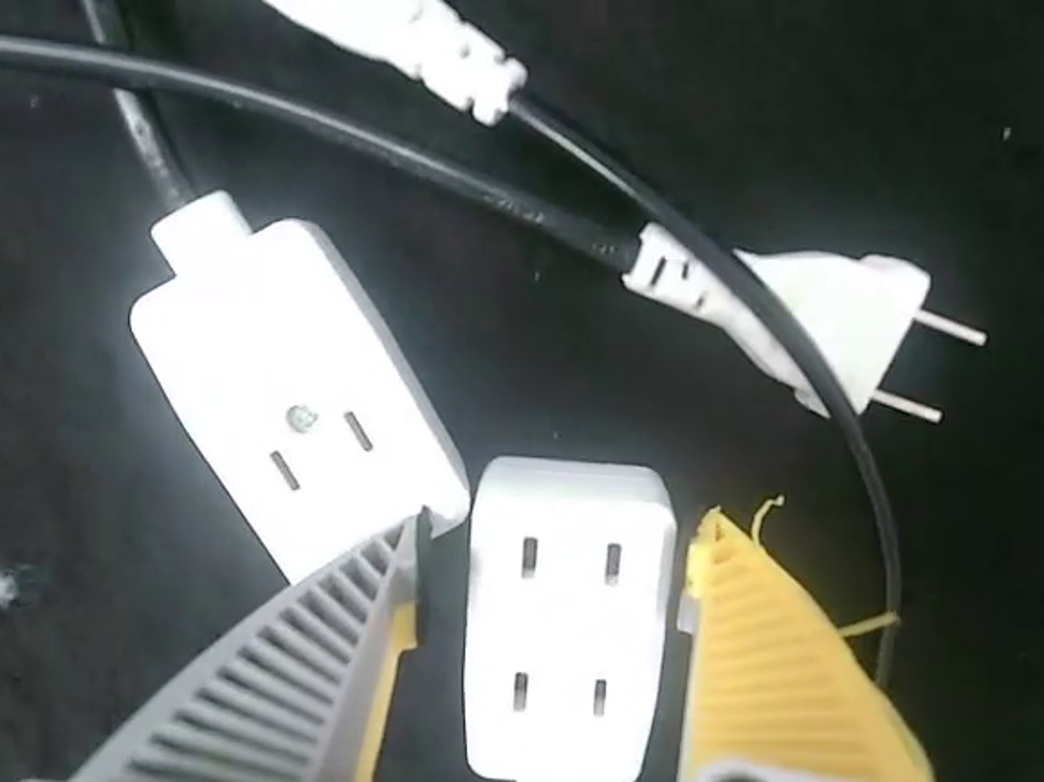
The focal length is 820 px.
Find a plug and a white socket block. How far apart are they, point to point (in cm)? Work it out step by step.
Plug: at (291, 386), depth ~ 11.6 cm
White socket block: at (570, 545), depth ~ 11.7 cm
Offset across the image ~ 4.6 cm
Depth offset = 11.7 - 11.6 = 0.1 cm
Total distance = sqrt(offset across the image**2 + depth offset**2) = sqrt(4.6**2 + 0.1**2) = 4.6 cm
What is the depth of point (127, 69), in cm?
10.6
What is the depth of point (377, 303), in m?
0.125
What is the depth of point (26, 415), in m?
0.133
